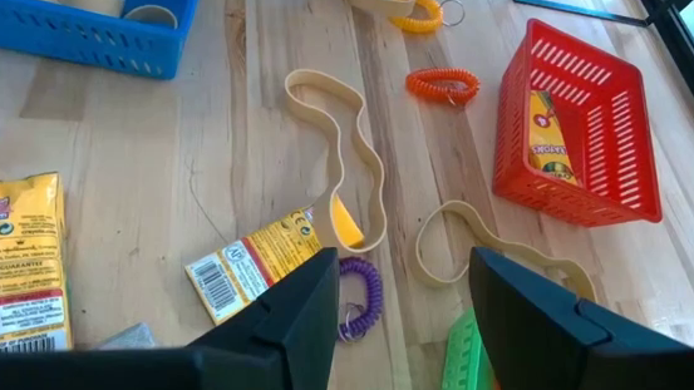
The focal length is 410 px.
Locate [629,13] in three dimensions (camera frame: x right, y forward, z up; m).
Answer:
(0.356, 0.482, 0.230)

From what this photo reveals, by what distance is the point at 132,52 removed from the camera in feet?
0.802

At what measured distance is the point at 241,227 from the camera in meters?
0.248

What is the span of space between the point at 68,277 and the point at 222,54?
17.3 centimetres

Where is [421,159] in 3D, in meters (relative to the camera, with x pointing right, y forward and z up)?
(0.056, 0.304, 0.027)

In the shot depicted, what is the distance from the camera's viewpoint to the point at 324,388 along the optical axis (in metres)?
0.088

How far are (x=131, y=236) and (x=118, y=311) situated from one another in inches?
1.59

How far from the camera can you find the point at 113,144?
249mm

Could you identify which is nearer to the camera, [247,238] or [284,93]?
[247,238]

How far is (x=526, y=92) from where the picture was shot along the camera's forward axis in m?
0.284

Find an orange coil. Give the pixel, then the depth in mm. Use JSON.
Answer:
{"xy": [441, 85], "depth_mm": 338}

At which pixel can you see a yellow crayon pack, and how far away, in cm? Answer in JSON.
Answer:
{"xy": [260, 261], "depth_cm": 22.8}

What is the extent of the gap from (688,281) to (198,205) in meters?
0.391

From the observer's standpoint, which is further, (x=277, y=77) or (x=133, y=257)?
(x=277, y=77)

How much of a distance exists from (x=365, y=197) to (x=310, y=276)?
0.195 m

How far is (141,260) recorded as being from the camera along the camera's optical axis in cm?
22.7

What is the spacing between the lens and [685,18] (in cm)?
47.5

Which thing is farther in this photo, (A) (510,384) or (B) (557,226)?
(B) (557,226)

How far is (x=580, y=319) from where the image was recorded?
0.210 ft
